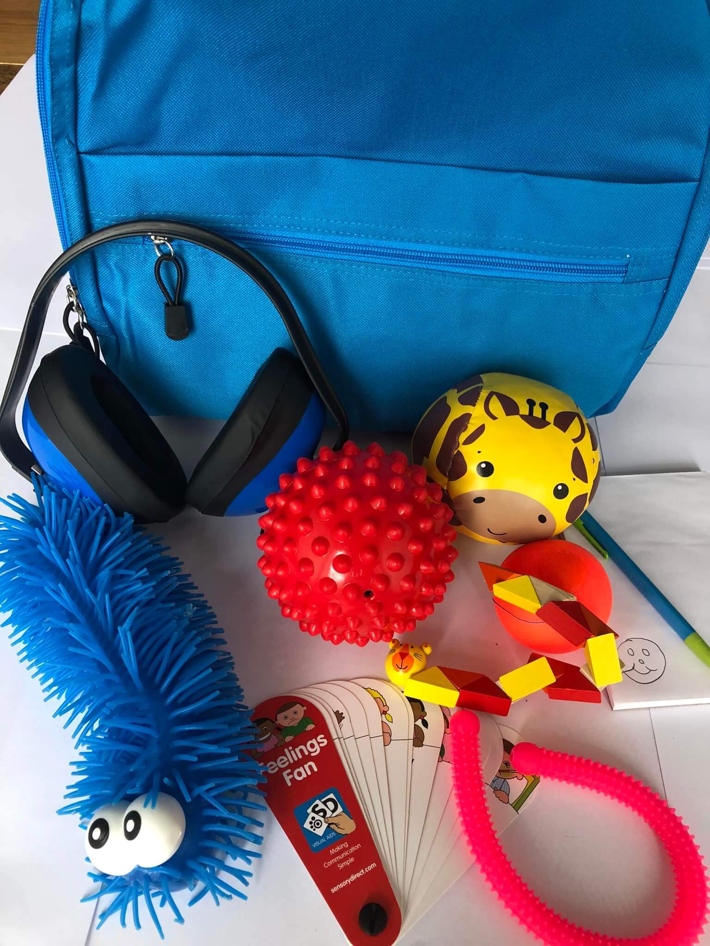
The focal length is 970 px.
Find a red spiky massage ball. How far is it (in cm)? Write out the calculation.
Location: (357, 545)
Edges: (355, 641), (357, 446)
Size in pixels = sqrt((357 - 355)**2 + (641 - 446)**2) = 195 px
True size ~ 9.7 cm
Depth = focal length * true size / size in pixels = 970 * 9.7 / 195 = 48.3 cm
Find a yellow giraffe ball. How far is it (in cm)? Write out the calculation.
Location: (508, 458)
Edges: (429, 409), (588, 503)
Size in pixels = sqrt((588 - 429)**2 + (503 - 409)**2) = 185 px
True size ~ 9.9 cm
Depth = focal length * true size / size in pixels = 970 * 9.9 / 185 = 51.9 cm
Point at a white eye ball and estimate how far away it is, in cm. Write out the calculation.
Location: (153, 830)
Edges: (144, 866), (163, 792)
Size in pixels = sqrt((163 - 144)**2 + (866 - 792)**2) = 76 px
True size ~ 3.4 cm
Depth = focal length * true size / size in pixels = 970 * 3.4 / 76 = 43.4 cm
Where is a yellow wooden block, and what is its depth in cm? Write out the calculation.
Location: (527, 678)
Edges: (501, 688), (551, 668)
Size in pixels = sqrt((551 - 501)**2 + (688 - 668)**2) = 54 px
True size ~ 2.8 cm
Depth = focal length * true size / size in pixels = 970 * 2.8 / 54 = 50.3 cm
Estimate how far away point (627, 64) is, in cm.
48.7
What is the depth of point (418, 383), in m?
0.569
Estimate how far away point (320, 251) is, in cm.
52.1
